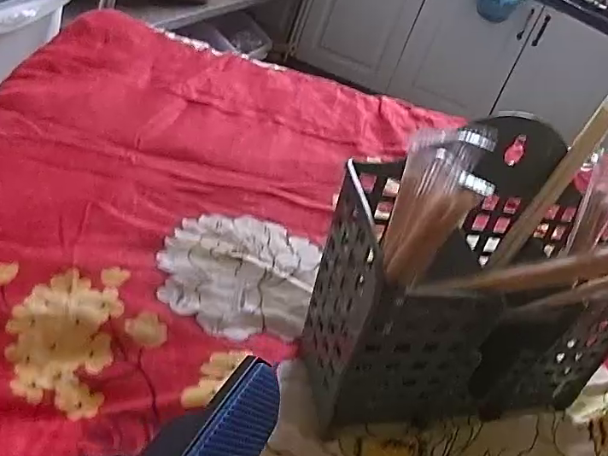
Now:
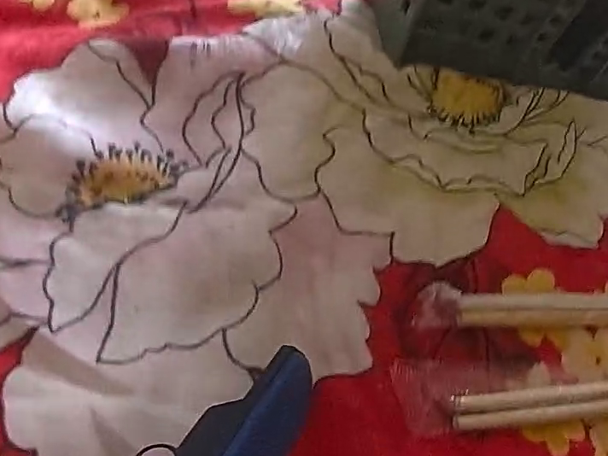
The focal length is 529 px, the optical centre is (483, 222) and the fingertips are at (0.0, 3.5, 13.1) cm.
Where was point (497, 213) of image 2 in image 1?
out of view
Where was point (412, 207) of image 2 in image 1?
out of view
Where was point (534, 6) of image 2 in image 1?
[445, 357]
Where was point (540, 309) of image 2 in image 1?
out of view
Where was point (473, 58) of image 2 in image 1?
[399, 404]
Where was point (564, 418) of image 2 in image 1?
out of view
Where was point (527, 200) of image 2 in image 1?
out of view
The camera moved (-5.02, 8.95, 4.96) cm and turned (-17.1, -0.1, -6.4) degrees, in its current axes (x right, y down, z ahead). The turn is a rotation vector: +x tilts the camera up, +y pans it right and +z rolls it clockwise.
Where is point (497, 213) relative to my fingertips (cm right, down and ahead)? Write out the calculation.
Same point in image 1: out of view, so can't triangulate
Estimated depth ≈ 19.4 cm
Right of the camera = (x - centre x) × depth / focal length = (497 - 483) × 19.4 / 529 = 0.5 cm
Down from the camera = (y - centre y) × depth / focal length = (213 - 222) × 19.4 / 529 = -0.3 cm
From the fingertips = (right, down, depth) - fingertips = (0.5, -0.3, 19.4) - (0.0, 3.5, 13.1) = (0.5, -3.8, 6.3) cm
Between the fingers? no
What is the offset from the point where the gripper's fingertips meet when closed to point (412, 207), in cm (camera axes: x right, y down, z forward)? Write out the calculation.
Same point in image 1: out of view, so can't triangulate
Estimated depth ≈ 17.5 cm
Right of the camera = (x - centre x) × depth / focal length = (412 - 483) × 17.5 / 529 = -2.3 cm
Down from the camera = (y - centre y) × depth / focal length = (207 - 222) × 17.5 / 529 = -0.5 cm
From the fingertips = (right, down, depth) - fingertips = (-2.3, -0.5, 17.5) - (0.0, 3.5, 13.1) = (-2.3, -4.0, 4.4) cm
Between the fingers? no
